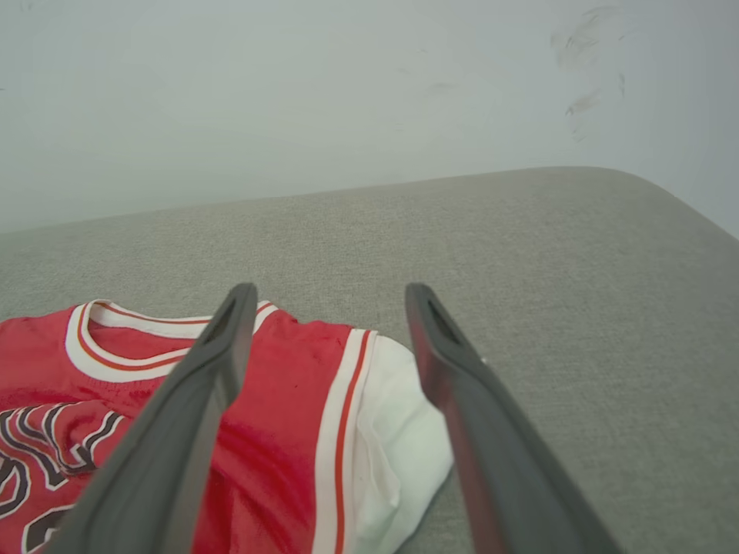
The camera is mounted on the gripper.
the point at (637,486) depth estimate (cm): 18.5
dist the point at (350,265) to the point at (685,411) (cm): 22.5
distance the point at (634,35) to the point at (637,486) (cm): 58.7
the point at (149,178) z-depth (cm): 57.3
the point at (685,411) depth estimate (cm): 21.1
depth excess of the point at (634,35) over the point at (350,265) (cm): 20.9
